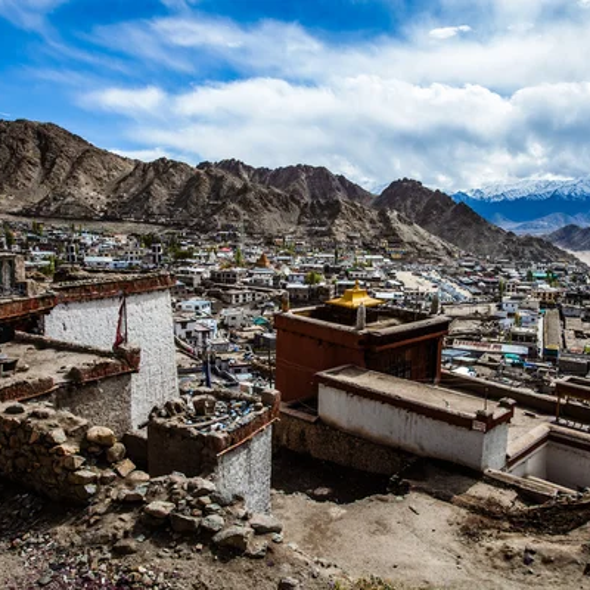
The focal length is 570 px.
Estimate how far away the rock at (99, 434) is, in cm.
593.0
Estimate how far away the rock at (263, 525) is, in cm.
519.9
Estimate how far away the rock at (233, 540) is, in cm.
484.0
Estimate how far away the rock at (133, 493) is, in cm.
527.9
